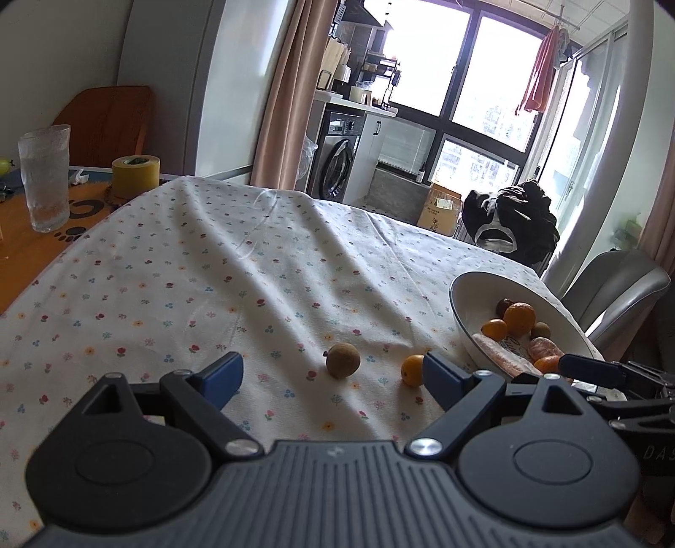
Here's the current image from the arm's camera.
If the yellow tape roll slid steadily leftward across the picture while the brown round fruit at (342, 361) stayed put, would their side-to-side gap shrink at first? No
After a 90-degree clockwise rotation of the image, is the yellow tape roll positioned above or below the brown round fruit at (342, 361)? Above
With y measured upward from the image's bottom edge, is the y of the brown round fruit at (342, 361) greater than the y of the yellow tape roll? No
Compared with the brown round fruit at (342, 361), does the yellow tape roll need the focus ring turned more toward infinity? Yes
